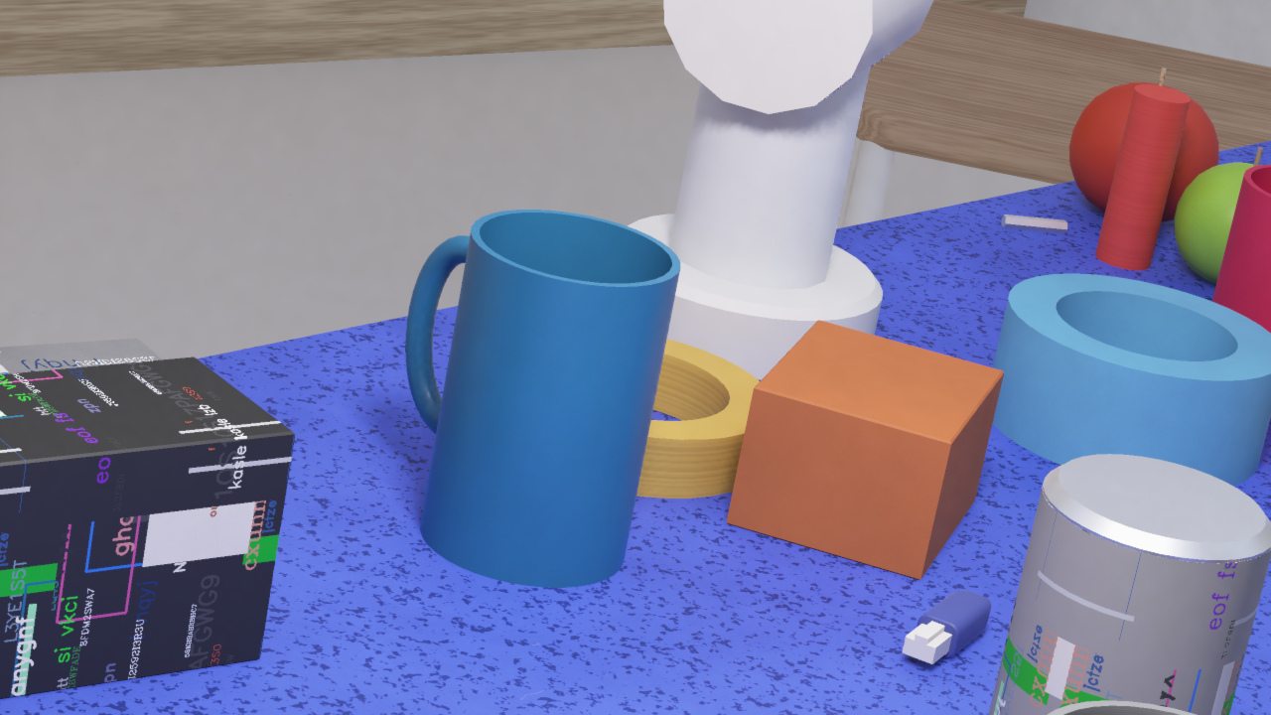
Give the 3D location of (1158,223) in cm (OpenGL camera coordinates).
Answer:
(24.7, 6.3, -170.4)

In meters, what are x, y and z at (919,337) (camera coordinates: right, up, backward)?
(0.123, 0.009, -1.563)

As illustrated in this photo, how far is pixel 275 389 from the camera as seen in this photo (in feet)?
4.51

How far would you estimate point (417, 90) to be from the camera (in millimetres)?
4327

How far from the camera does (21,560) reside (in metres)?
1.08

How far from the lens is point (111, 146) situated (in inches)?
154.76

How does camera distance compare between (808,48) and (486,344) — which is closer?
(486,344)

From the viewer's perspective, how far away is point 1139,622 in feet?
3.61

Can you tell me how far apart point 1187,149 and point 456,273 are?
205.5cm

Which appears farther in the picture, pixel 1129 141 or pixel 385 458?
pixel 1129 141

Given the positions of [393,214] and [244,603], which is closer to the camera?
[244,603]

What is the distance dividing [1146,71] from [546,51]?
152.2cm

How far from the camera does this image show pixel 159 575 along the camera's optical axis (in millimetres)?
1118

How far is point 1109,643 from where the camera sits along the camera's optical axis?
1.11 metres

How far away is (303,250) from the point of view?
3.73 m

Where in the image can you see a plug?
[948, 627]

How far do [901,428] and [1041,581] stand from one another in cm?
18.5

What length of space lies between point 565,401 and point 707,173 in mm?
271
